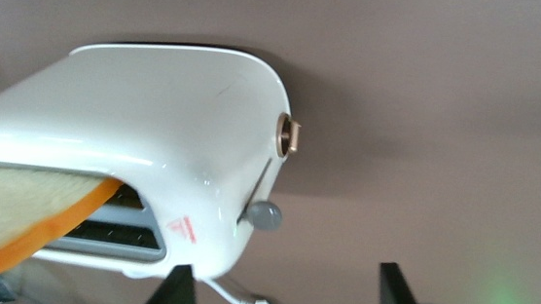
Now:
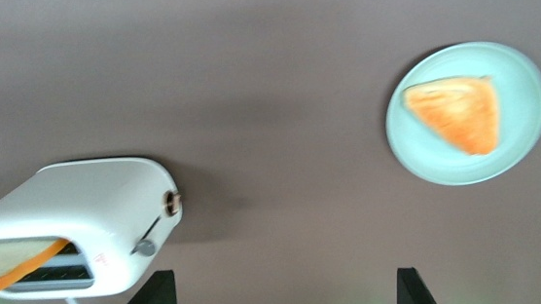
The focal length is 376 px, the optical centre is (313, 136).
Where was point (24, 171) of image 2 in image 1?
[51, 52]
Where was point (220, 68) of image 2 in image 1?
out of view
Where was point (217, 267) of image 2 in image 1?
[319, 231]
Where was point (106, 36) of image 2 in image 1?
out of view
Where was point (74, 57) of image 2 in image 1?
out of view
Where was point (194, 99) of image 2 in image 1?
out of view
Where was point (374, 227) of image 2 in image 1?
out of view
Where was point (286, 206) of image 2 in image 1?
[458, 162]
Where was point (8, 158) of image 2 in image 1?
[26, 28]
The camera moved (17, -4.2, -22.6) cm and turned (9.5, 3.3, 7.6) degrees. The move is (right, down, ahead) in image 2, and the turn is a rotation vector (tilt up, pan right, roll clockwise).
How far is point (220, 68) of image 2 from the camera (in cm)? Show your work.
In image 1: out of view, so can't triangulate
Estimated depth ≈ 50.8 cm
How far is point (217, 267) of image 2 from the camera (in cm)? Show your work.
In image 1: (319, 231)
Lens distortion: small
Without the rotation = (319, 231) rotated by (-9.5, -3.3, -7.6) degrees = (315, 300)
Parallax in x = 315 - 217 = 98 px
Pixels from centre = 315 - 313 = 2 px
Depth = (focal length · move right - pixels from centre · move ahead) / parallax = (376 · 17 - 2 · (-22.6)) / 98 = (6392 - (-45.2)) / 98 = 6437.2 / 98 = 65.7 cm
